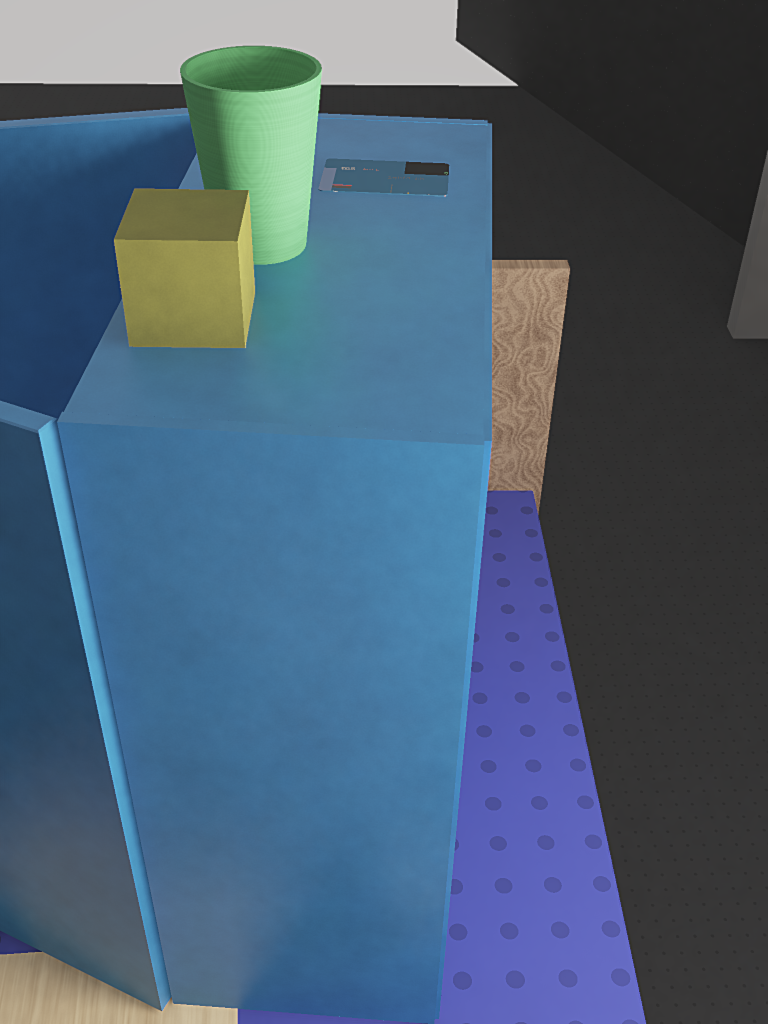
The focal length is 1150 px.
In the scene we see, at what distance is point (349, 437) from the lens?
0.546m

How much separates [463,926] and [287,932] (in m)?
0.196

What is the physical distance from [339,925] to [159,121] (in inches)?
23.86

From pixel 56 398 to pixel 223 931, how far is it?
0.464 metres

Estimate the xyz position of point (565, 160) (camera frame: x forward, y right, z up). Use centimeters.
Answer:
(404.5, 63.8, 123.6)

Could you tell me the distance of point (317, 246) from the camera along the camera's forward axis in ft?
2.304

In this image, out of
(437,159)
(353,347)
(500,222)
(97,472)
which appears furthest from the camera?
(500,222)

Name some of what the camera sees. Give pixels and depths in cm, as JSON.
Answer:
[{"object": "cube", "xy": [186, 268], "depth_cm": 57.9}]

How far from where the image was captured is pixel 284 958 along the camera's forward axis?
0.847 metres

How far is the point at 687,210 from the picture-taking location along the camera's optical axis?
3.739 meters

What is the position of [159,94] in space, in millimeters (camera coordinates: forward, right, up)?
(4494, -877, 1631)

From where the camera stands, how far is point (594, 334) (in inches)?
122.68

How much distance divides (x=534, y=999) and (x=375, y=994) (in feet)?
0.438

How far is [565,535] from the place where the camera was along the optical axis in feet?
8.069

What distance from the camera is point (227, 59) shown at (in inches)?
26.16

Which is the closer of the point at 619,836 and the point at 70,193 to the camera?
the point at 70,193

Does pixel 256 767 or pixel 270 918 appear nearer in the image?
pixel 256 767

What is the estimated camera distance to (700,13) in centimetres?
348.6
